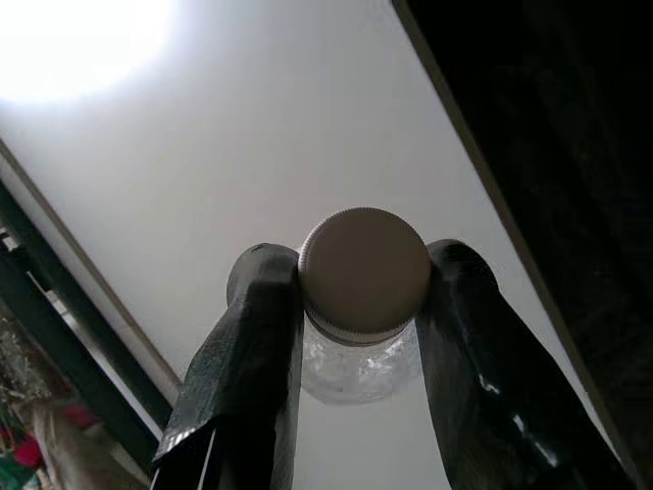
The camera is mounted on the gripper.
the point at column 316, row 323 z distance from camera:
0.088 m
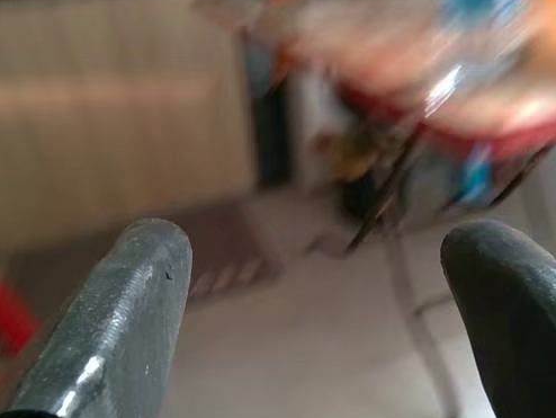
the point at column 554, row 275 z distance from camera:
0.071 m
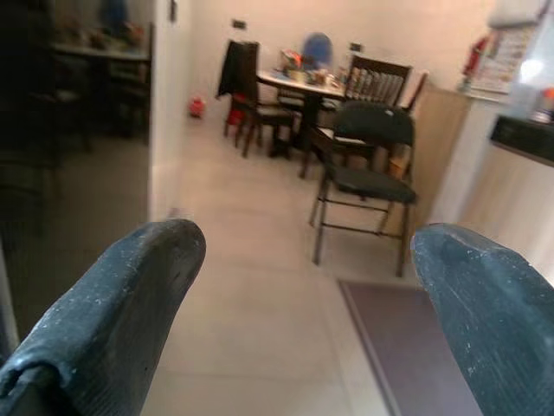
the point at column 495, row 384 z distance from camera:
0.069 m
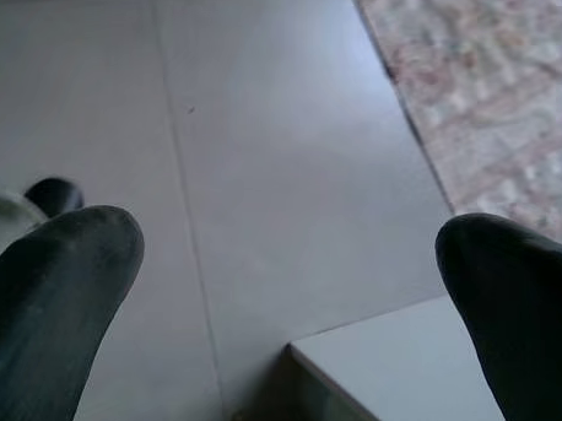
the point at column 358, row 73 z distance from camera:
0.735 m
